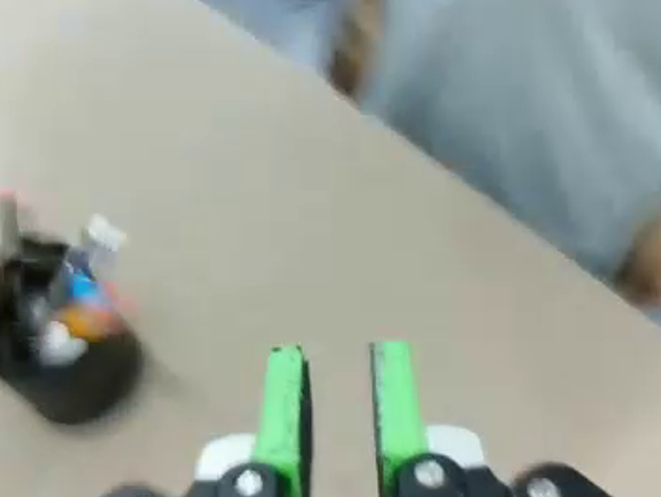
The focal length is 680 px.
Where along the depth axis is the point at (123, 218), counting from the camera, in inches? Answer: approximately 18.9 in
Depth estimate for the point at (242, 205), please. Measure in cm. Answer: approximately 48.2 cm
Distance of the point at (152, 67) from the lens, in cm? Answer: approximately 56.6 cm
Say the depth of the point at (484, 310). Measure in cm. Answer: approximately 42.9 cm
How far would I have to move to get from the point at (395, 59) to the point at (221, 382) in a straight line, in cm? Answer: approximately 31.6 cm
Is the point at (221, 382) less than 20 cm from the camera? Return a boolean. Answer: false
